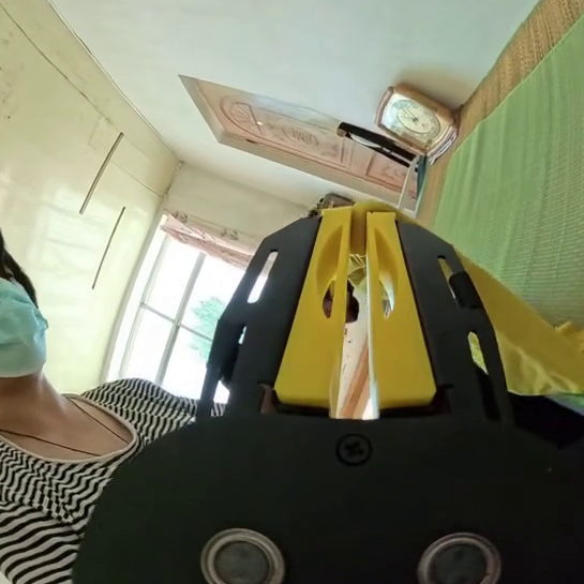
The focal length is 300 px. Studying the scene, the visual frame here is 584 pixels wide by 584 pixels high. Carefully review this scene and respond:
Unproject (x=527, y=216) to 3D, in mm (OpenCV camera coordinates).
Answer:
(437, -121, 433)

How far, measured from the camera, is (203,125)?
2257mm

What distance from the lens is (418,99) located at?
3.158ft

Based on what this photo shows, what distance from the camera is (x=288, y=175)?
265.4 centimetres

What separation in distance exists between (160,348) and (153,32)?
358.8 centimetres

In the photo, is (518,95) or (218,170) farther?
(218,170)

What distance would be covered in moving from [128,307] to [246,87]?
329.7 centimetres

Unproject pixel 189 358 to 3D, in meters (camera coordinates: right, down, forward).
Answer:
(-1.331, 0.878, 3.858)

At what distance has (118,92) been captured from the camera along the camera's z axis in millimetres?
2095

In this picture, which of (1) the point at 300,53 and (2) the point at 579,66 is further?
(1) the point at 300,53

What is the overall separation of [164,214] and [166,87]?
2.00 metres

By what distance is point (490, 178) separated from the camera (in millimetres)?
630

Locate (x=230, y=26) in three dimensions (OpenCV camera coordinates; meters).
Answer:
(-0.344, -1.136, 0.994)

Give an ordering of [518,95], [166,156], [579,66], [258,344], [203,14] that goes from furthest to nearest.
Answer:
[166,156], [203,14], [518,95], [579,66], [258,344]

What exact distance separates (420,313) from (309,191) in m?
2.98

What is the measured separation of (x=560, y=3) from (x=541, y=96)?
27.8 centimetres

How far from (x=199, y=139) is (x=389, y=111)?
209.4 centimetres

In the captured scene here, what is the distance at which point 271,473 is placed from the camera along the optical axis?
0.169ft

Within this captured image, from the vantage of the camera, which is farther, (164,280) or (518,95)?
(164,280)

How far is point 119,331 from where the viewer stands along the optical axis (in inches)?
149.82

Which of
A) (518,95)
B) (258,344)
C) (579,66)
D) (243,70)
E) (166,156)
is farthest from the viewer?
(166,156)

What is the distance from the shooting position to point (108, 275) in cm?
329.5

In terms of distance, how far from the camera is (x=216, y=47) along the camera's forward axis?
117.6 cm
